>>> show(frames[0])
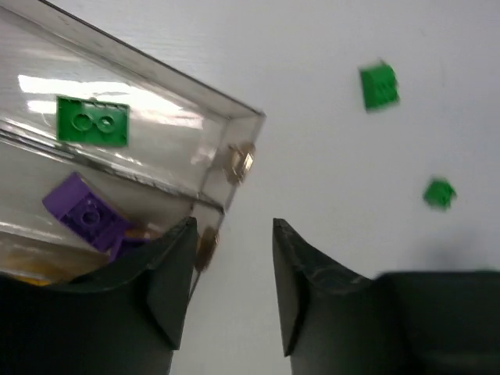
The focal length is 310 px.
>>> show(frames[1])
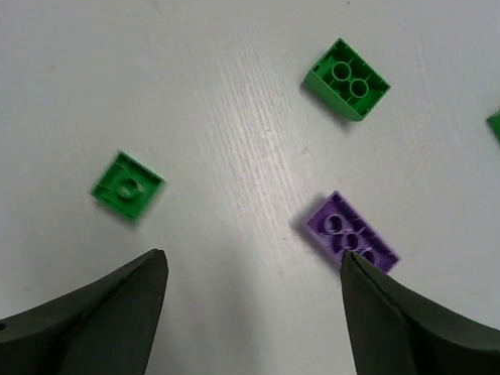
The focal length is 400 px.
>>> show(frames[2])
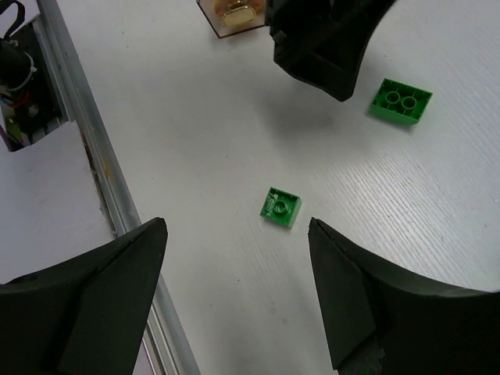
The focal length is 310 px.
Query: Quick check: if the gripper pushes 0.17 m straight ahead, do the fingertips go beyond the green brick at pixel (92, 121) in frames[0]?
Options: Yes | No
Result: Yes
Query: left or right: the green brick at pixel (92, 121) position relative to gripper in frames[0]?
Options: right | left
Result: left
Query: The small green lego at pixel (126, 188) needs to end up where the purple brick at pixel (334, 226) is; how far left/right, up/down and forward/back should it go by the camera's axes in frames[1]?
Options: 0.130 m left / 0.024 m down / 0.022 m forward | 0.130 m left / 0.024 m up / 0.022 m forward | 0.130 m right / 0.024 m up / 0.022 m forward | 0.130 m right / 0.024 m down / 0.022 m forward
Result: 0.130 m right / 0.024 m down / 0.022 m forward
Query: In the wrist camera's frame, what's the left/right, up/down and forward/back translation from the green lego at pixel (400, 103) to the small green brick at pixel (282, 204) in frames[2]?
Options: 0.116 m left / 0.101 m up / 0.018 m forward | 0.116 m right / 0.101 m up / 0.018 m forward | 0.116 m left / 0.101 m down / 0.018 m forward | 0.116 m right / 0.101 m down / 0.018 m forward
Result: 0.116 m left / 0.101 m down / 0.018 m forward
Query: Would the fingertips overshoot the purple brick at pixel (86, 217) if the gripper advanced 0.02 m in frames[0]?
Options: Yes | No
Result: No
